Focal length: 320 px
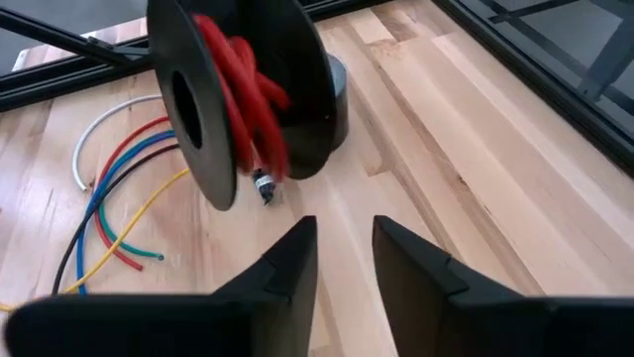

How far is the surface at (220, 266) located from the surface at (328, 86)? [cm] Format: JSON {"estimate_cm": 25.3}
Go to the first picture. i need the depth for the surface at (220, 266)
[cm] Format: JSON {"estimate_cm": 30.4}
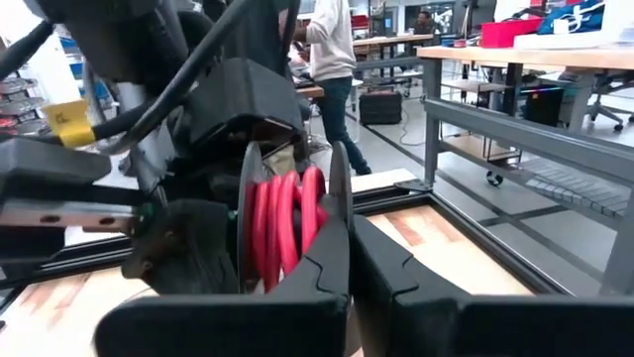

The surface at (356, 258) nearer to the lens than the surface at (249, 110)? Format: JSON {"estimate": true}
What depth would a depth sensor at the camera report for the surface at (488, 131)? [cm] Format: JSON {"estimate_cm": 151.7}
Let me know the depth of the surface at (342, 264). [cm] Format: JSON {"estimate_cm": 7.1}
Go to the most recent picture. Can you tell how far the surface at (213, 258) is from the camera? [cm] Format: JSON {"estimate_cm": 15.2}
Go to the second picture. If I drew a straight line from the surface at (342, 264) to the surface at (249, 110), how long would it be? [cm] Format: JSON {"estimate_cm": 10.2}
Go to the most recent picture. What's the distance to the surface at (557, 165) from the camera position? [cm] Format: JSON {"estimate_cm": 144.6}
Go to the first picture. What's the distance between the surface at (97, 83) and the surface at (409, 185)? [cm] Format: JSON {"estimate_cm": 50.0}
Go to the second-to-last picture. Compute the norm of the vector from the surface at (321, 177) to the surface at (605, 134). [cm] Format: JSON {"estimate_cm": 28.6}
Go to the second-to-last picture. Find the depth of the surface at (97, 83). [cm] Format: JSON {"estimate_cm": 50.2}
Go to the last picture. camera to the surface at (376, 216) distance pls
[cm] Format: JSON {"estimate_cm": 62.3}
